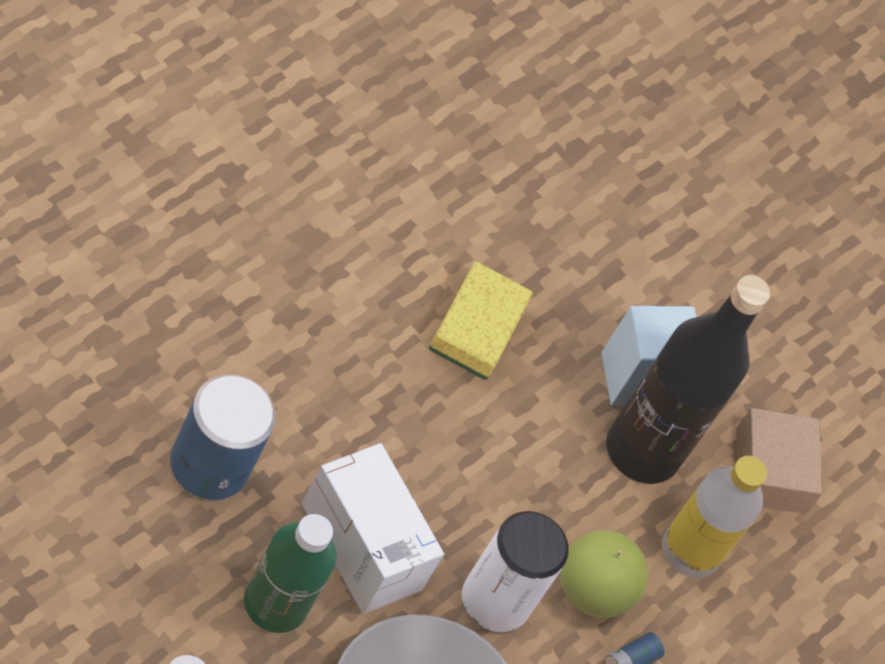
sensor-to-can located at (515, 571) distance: 10 ft
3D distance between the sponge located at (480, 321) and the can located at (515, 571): 1 ft
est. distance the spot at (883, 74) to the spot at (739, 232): 1 ft
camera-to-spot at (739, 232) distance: 11 ft
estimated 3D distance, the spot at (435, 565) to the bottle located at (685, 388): 1 ft
